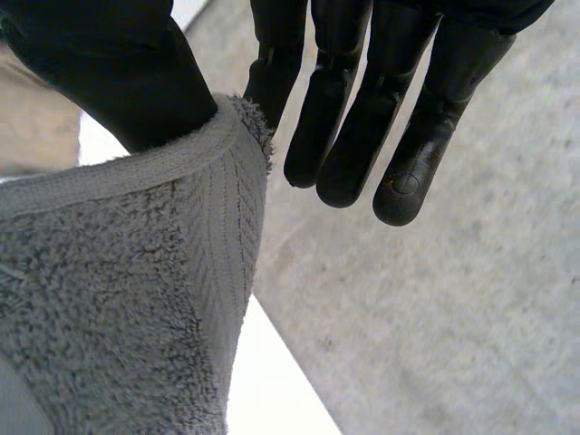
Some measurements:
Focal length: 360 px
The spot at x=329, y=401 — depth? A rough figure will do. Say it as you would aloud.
Six hundred forty-two millimetres
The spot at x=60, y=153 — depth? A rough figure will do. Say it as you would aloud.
Five hundred thirty-eight millimetres
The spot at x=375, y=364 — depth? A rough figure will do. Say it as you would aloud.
Six hundred thirteen millimetres
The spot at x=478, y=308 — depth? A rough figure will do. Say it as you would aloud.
Five hundred fifty-three millimetres
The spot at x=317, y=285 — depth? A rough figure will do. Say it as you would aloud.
Six hundred seventy-three millimetres
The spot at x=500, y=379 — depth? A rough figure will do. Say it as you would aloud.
Five hundred thirty-one millimetres
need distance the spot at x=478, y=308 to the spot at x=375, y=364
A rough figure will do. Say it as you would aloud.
One hundred ninety-three millimetres
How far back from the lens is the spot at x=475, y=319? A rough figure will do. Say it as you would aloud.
Five hundred fifty-three millimetres
